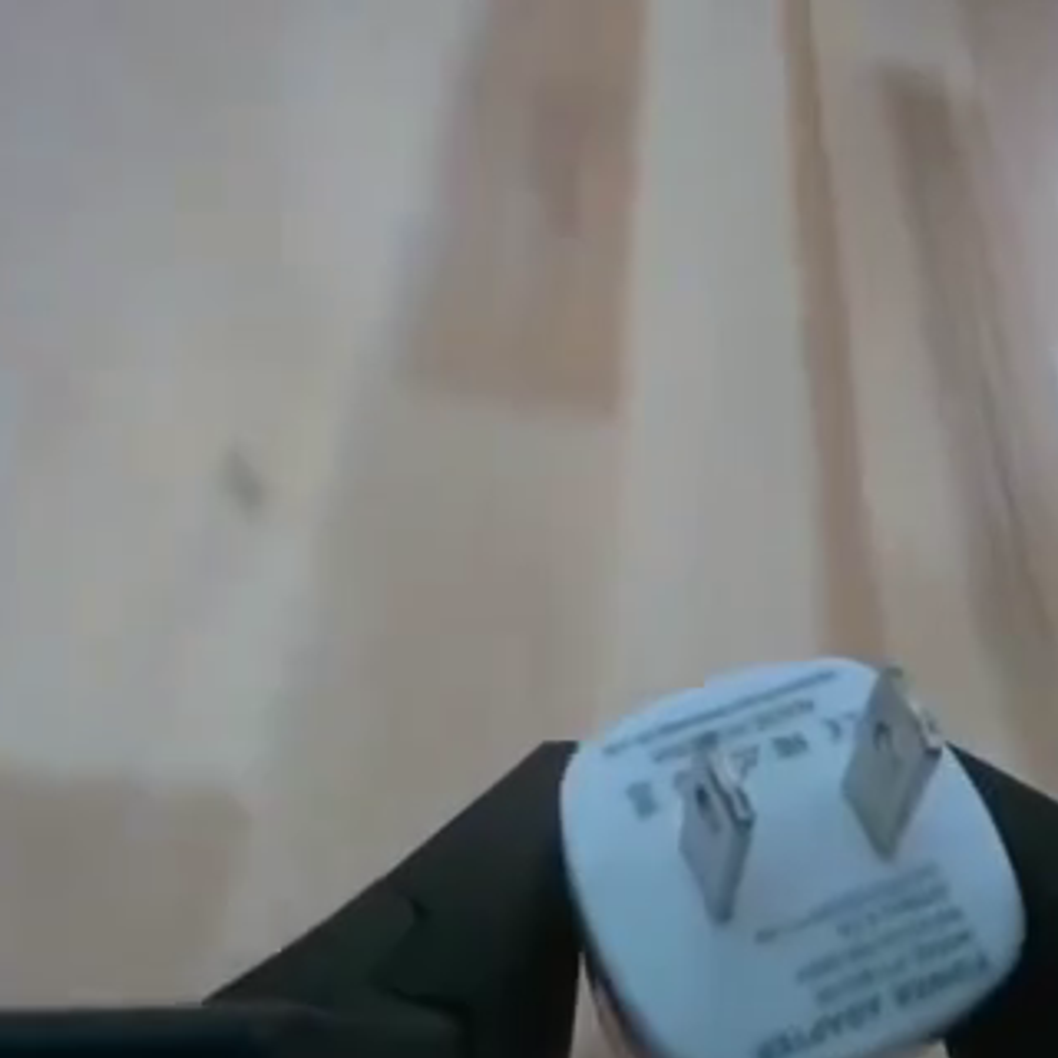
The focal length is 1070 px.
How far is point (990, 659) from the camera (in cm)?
17.4
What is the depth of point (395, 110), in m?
0.23
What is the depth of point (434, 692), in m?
0.15
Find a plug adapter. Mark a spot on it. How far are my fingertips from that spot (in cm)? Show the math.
Where the fingertips would meet: pixel (757, 792), depth ≈ 11.0 cm
Plug adapter: pixel (788, 877), depth ≈ 7.4 cm
Forward = object depth - fingertip depth = 7.4 - 11.0 = -3.6 cm
Right of the fingertips ≈ -0.1 cm
Down from the fingertips ≈ 0.0 cm
Total distance = √(forward² + right² + down²) = √((-3.6)² + (-0.1)² + 0.0²) = 3.6 cm
